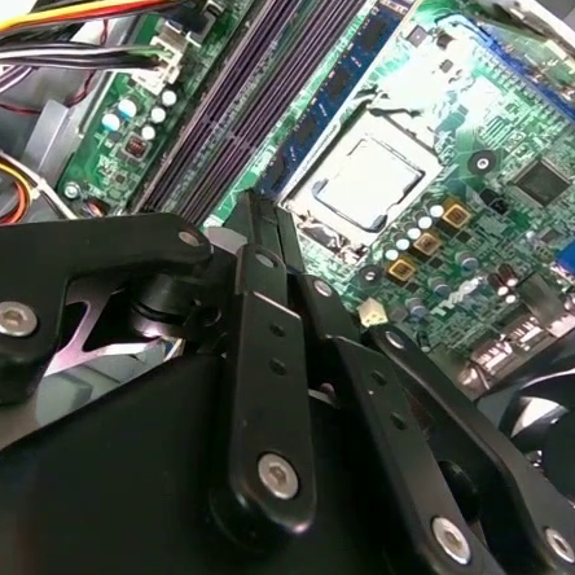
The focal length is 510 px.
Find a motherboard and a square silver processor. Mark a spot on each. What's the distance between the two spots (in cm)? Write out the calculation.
Motherboard: at (433, 105), depth ≈ 21.6 cm
Square silver processor: at (377, 167), depth ≈ 22.7 cm
Offset across the image ≈ 3.2 cm
Depth offset = 22.7 - 21.6 = 1.1 cm
Distance = √(offset across the image² + depth offset²) = √(3.2² + 1.1²) = 3.4 cm
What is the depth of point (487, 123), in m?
0.22
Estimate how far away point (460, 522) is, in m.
0.07
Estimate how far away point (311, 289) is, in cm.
12.5
